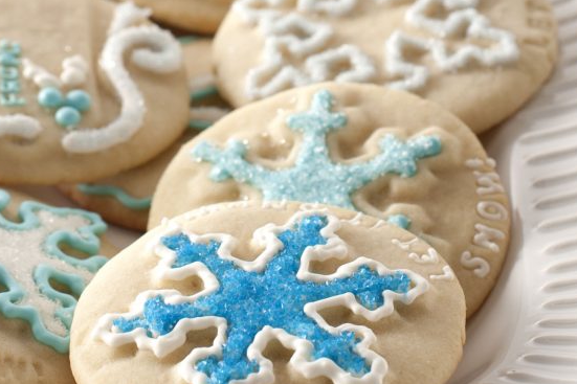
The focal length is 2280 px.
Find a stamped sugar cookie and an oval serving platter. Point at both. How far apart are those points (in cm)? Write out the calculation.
Stamped sugar cookie: pixel (267, 329), depth: about 43.5 cm
Oval serving platter: pixel (550, 158), depth: about 49.8 cm
Gap across the image: about 6.9 cm
Depth gap = 49.8 - 43.5 = 6.3 cm
Distance = sqrt(gap across the image^2 + depth gap^2) = sqrt(6.9^2 + 6.3^2) = 9.3 cm
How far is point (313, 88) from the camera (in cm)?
50.1
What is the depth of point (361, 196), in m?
0.48
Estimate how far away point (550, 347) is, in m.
0.45
